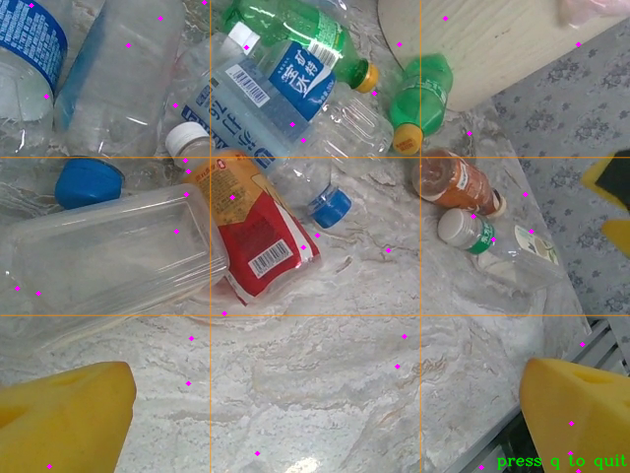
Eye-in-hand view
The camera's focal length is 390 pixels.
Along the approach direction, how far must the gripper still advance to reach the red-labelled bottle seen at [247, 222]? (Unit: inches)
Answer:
~5.6 inches
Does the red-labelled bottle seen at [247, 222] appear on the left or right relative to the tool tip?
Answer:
left
